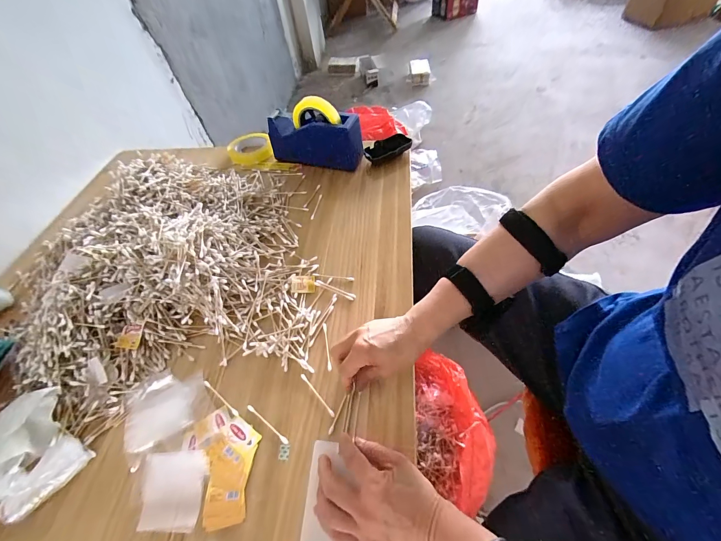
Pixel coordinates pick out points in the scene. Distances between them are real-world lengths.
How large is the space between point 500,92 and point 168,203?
75.52 inches

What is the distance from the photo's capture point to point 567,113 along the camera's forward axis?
163.0 cm

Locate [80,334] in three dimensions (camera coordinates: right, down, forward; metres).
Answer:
(-0.426, 0.097, 0.461)

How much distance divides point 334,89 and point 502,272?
79.72 inches

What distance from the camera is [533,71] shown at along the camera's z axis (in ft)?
6.136

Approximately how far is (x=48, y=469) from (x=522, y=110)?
2.166 metres

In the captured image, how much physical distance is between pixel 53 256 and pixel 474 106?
77.24 inches

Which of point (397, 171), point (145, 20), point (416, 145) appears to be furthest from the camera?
point (416, 145)

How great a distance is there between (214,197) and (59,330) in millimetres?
347

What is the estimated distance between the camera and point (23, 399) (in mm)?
420

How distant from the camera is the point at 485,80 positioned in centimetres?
184.1

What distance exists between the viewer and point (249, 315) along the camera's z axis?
0.497 metres

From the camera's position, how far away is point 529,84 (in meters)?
1.806

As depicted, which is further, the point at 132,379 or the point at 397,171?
the point at 397,171

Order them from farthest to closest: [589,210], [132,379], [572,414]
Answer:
[132,379]
[572,414]
[589,210]

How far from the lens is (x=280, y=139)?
2.384 ft

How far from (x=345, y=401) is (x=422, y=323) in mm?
153

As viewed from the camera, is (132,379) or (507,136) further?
(507,136)

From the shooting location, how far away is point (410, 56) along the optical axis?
207.5cm

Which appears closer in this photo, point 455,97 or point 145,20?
point 145,20

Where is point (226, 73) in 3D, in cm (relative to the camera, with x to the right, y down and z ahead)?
(-63.3, -93.4, 143.3)

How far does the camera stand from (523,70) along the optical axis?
189.1 centimetres

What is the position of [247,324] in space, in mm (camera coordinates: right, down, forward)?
(-183, 87, 490)
